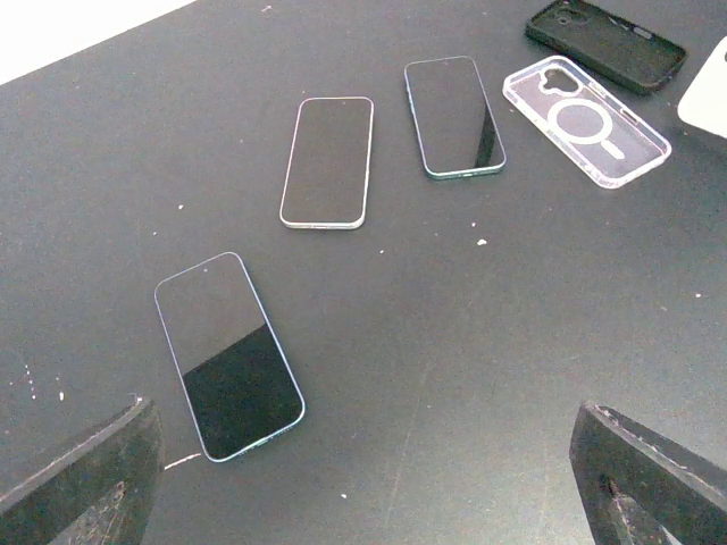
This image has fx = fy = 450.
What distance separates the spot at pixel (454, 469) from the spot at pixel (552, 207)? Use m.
Around 0.222 meters.
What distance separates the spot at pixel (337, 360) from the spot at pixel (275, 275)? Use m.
Around 0.087 meters.
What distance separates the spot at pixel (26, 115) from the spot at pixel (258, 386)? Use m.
Around 0.404 meters.
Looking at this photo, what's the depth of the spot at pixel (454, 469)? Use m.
Around 0.279 meters.
